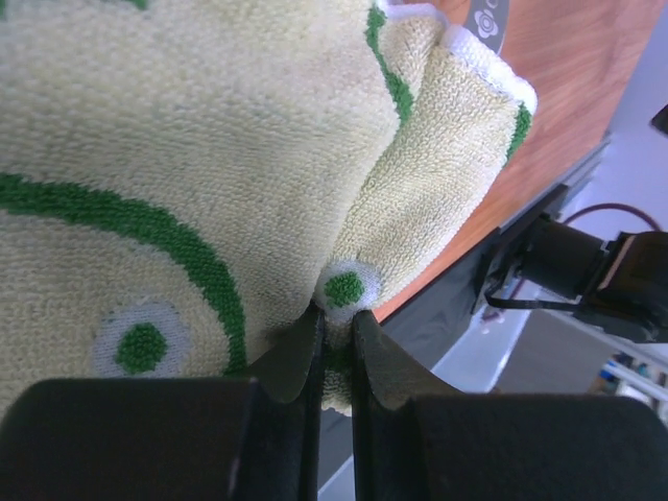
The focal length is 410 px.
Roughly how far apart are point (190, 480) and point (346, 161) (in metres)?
0.079

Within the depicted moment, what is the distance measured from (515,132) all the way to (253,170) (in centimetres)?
8.3

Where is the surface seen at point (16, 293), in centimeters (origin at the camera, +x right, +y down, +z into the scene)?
(-5.6, 0.7, 6.9)

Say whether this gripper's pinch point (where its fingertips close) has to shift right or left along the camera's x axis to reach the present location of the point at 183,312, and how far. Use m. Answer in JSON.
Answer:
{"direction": "left", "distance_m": 0.034}

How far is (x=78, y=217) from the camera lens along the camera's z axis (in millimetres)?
68

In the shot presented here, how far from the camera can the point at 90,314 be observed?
0.079 m

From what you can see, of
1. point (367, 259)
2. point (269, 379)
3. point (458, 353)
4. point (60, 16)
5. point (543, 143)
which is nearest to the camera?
point (60, 16)

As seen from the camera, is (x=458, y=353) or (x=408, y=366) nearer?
(x=408, y=366)

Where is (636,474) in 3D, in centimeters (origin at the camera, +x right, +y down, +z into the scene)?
(2.1, 1.6, 2.9)

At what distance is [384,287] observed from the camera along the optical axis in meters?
0.125

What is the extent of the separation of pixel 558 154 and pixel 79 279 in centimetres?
41.3

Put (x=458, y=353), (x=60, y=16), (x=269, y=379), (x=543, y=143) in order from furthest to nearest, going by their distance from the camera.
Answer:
(x=458, y=353)
(x=543, y=143)
(x=269, y=379)
(x=60, y=16)

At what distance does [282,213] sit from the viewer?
9.4 centimetres

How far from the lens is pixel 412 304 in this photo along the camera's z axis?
254mm

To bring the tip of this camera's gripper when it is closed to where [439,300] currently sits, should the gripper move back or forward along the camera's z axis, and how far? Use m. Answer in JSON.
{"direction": "forward", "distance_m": 0.143}

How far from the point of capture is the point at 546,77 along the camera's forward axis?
0.846ft

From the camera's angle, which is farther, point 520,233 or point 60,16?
point 520,233

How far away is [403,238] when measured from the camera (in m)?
0.121

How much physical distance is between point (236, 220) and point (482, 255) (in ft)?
0.898

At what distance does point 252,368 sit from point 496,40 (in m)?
0.178

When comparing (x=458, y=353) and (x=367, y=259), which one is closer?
(x=367, y=259)

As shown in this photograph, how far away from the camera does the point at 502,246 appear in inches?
13.16

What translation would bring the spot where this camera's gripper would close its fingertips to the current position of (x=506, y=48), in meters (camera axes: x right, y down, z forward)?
(0.081, -0.119, 0.045)

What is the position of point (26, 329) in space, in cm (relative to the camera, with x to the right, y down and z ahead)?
(-5.7, 1.4, 7.2)

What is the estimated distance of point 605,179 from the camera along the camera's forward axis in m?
0.598

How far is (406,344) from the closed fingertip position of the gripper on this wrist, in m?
0.143
